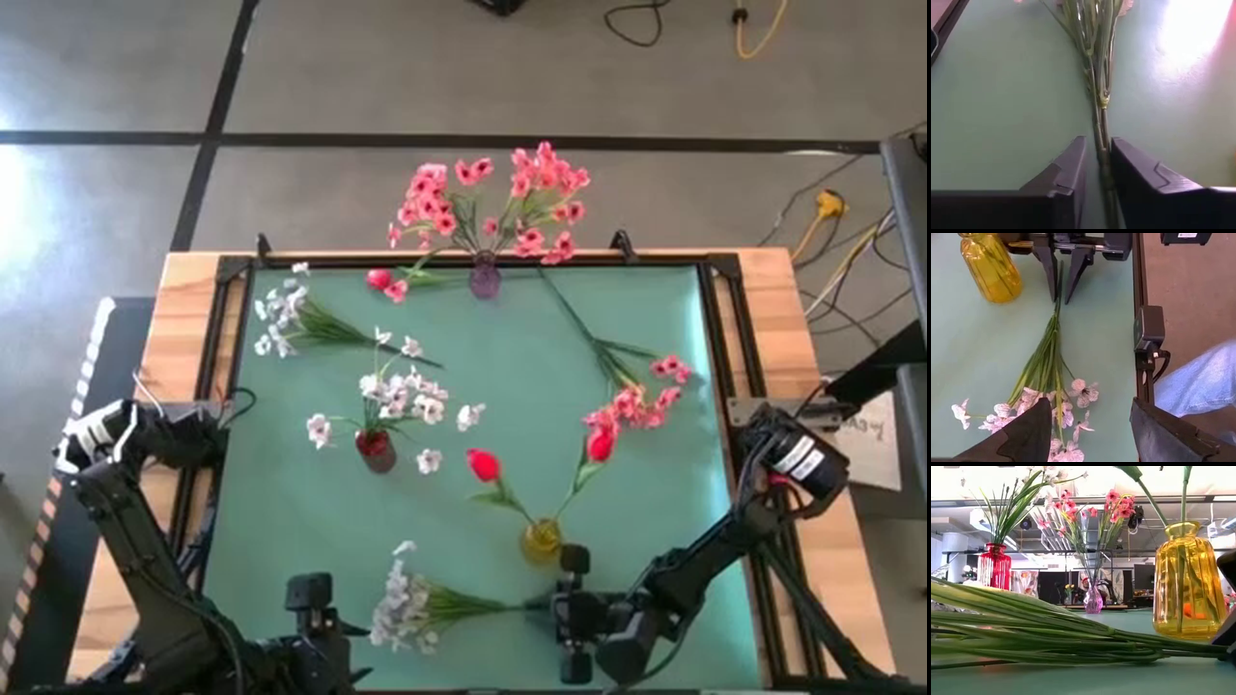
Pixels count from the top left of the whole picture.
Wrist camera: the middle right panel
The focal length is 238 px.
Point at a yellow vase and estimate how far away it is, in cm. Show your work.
Location: (990, 270)
Edges: (971, 273), (1009, 255)
Size in the image = sqrt((1009 - 971)^2 + (273 - 255)^2) = 42 px
Physical size ≈ 5.7 cm
Distance from the camera = focal length * physical size / size in the image = 238 * 5.7 / 42 = 32.3 cm
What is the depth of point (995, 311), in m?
0.362
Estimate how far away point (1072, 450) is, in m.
0.250
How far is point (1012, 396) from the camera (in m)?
0.284
